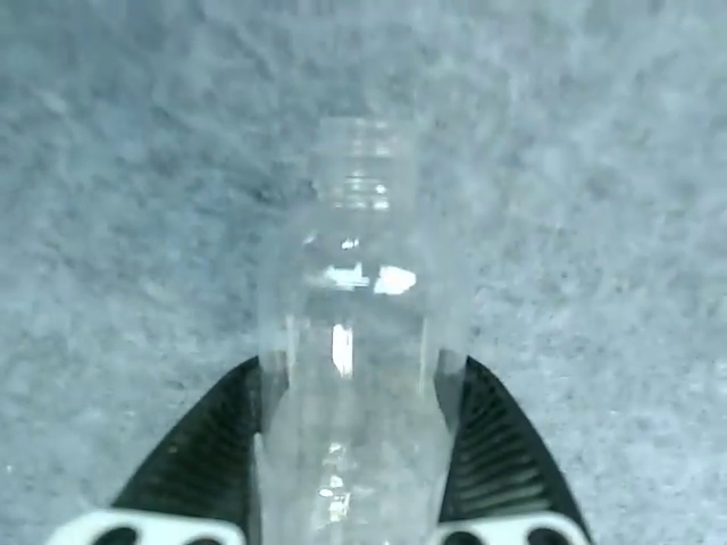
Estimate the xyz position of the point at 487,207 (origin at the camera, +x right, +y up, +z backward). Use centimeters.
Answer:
(2.7, 1.6, -12.2)

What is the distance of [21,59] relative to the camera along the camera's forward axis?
0.359ft

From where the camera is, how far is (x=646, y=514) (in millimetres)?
154

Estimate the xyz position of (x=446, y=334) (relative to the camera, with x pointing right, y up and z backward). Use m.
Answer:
(0.017, -0.015, -0.126)

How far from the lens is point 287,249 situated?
121 mm

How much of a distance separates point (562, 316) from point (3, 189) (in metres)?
0.139

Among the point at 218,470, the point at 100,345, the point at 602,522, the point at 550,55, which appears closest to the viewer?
the point at 218,470

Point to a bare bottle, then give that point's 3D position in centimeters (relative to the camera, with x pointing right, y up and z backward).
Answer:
(354,261), at (-0.5, 0.3, -11.7)

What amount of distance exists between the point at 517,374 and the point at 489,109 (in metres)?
0.069

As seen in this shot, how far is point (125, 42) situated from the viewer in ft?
0.358

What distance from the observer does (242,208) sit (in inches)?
4.78

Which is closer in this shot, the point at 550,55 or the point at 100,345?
the point at 550,55

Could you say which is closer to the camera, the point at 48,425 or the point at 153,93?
the point at 153,93

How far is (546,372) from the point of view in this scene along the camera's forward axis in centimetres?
13.8

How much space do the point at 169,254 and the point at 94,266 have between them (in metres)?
0.019

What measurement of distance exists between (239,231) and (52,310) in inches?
2.05

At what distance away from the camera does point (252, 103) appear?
0.114 metres

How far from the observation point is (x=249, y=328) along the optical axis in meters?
0.132
